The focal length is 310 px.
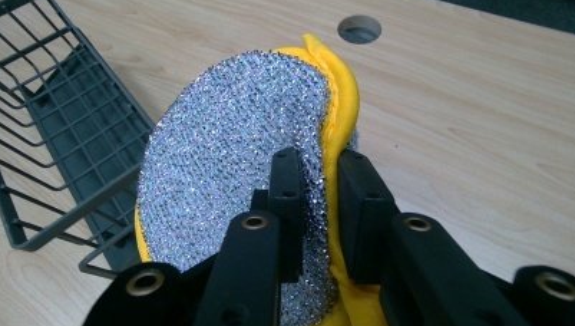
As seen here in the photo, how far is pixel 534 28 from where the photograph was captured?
33.4cm

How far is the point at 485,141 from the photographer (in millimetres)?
274

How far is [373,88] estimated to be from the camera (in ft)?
1.03

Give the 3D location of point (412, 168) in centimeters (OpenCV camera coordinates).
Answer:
(10.8, 0.5, 26.8)

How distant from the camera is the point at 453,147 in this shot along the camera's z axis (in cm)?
27.4

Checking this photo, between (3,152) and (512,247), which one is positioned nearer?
(512,247)

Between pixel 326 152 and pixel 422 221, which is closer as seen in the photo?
pixel 422 221

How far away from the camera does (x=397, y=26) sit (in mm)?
352

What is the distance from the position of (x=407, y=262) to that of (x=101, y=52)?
430mm

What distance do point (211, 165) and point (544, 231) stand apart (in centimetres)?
26.0

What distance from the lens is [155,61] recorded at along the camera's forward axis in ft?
1.19

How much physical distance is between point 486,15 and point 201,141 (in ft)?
1.26

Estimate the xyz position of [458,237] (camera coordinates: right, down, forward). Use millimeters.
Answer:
(131, 57, 237)

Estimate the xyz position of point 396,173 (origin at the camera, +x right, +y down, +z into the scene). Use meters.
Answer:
(0.094, 0.009, 0.268)

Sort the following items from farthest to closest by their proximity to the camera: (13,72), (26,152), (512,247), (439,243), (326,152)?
(13,72), (26,152), (512,247), (326,152), (439,243)

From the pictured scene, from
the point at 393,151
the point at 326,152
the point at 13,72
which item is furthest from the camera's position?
the point at 13,72

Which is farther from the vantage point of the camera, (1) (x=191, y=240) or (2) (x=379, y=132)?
(2) (x=379, y=132)

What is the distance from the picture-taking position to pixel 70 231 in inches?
10.59

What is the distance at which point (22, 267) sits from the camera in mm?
259

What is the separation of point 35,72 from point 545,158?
0.54 meters

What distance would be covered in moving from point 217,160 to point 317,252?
0.154 feet

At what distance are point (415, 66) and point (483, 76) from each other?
0.220ft

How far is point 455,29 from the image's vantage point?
1.125 ft
